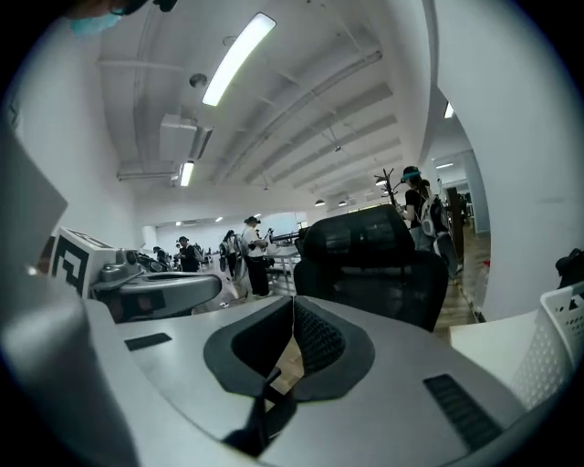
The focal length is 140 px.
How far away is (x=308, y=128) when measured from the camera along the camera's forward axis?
3.07 metres

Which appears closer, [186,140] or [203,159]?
[186,140]

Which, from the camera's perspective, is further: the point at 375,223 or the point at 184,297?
the point at 375,223

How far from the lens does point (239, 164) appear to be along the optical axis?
3609mm

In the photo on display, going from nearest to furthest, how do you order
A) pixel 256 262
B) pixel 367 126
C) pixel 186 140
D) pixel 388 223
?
pixel 388 223
pixel 186 140
pixel 256 262
pixel 367 126

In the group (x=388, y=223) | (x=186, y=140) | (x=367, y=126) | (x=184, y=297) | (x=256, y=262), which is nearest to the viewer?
(x=184, y=297)

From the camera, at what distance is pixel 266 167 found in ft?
14.43

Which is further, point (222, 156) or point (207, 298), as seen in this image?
point (222, 156)

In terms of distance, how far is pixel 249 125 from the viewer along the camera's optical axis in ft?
8.04

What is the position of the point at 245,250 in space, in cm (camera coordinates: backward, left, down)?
(-257.3, 91.1, 41.6)

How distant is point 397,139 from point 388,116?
1.50m

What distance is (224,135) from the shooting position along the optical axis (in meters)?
2.52

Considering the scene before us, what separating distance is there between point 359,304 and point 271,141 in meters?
3.99

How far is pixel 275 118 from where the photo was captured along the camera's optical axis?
222.4 centimetres

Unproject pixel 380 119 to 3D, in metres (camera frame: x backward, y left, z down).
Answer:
(-2.860, -2.446, -3.011)

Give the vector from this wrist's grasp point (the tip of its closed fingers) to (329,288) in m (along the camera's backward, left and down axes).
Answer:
(-0.384, -0.148, 0.173)

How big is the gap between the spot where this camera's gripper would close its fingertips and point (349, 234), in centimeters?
40.1

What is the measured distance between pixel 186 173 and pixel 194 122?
1.49 m

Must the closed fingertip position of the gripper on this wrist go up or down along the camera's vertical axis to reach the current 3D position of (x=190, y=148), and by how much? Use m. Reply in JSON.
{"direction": "up", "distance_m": 1.349}

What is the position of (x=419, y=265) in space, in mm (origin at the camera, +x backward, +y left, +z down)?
(-311, -366, 107)

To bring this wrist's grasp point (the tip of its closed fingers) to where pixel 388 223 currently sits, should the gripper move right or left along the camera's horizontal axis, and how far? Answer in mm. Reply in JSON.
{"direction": "right", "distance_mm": 284}

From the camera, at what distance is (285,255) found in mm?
2346

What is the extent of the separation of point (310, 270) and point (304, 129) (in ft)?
12.15

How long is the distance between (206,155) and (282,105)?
226.9 cm

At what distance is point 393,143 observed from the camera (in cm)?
376.0

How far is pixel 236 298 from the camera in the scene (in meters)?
2.48

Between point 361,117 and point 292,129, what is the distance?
1797mm
